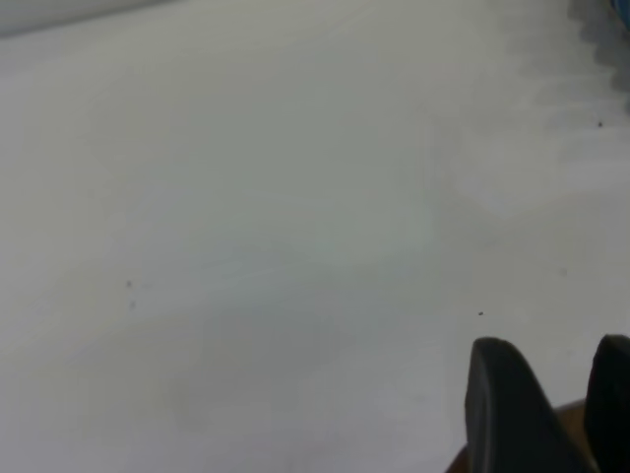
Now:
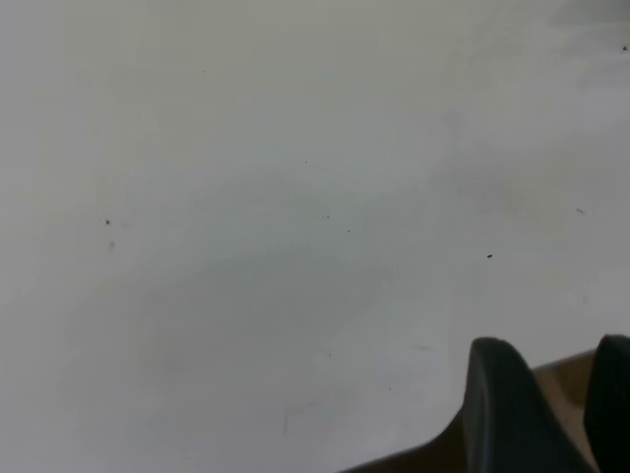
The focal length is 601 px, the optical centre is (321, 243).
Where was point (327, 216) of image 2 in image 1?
[331, 274]
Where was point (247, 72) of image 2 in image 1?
[257, 144]
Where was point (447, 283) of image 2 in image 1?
[444, 336]
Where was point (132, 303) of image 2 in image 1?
[151, 357]
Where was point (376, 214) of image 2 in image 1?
[377, 272]
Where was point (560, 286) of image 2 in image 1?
[549, 339]
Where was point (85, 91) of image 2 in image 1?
[109, 162]
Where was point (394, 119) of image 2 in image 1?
[391, 185]
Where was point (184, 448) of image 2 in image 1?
out of view
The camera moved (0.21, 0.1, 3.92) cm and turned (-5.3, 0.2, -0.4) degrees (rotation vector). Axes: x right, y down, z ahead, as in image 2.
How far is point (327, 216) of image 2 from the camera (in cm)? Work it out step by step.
In image 1: (331, 274)
Lens distortion: small
With the camera's turn undone = (331, 274) rotated by (5.3, -0.2, 0.4) degrees = (329, 218)
Parallax in x = 329 - 327 = 2 px, too small to triangulate
Depth by eye ≈ 47.0 cm
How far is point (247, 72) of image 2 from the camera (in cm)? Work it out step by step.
In image 1: (257, 144)
Lens distortion: small
With the camera's turn undone = (257, 144) rotated by (5.3, -0.2, 0.4) degrees = (254, 85)
Parallax in y = 85 - 72 = 13 px
Pixels from centre = 85 - 243 = -158 px
Depth = (focal length * move down - pixels from centre * move ahead) / parallax = (601 * 0.1 - (-158) * 3.92) / 13 = (60.1 - (-619.36)) / 13 = 679.46 / 13 = 52.3 cm
